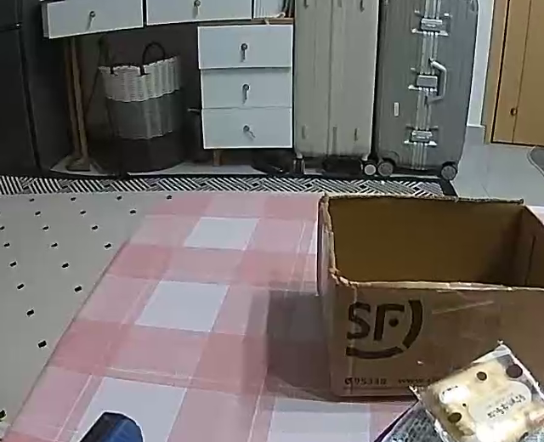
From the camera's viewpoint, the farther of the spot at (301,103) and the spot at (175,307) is the spot at (301,103).
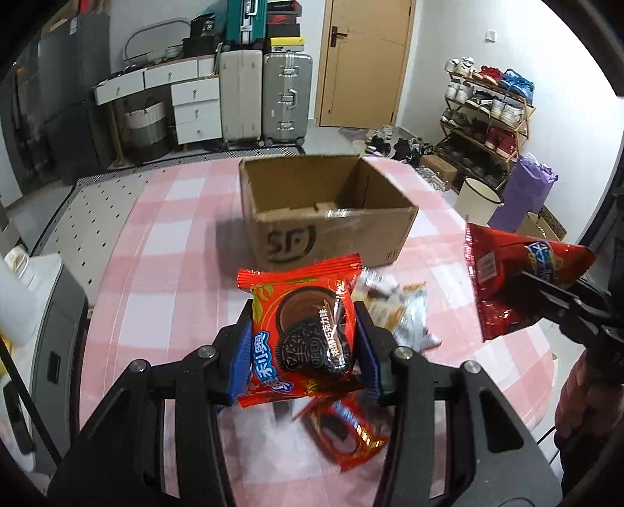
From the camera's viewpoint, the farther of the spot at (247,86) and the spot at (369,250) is the spot at (247,86).
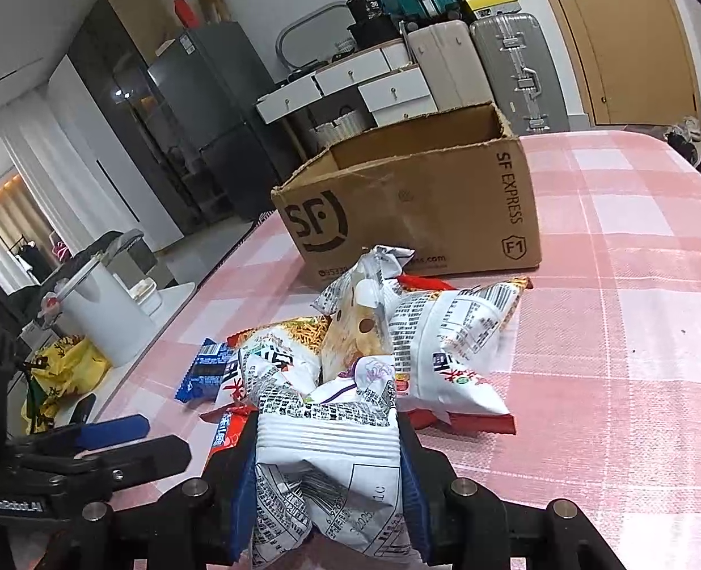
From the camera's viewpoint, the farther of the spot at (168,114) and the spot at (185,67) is the spot at (168,114).
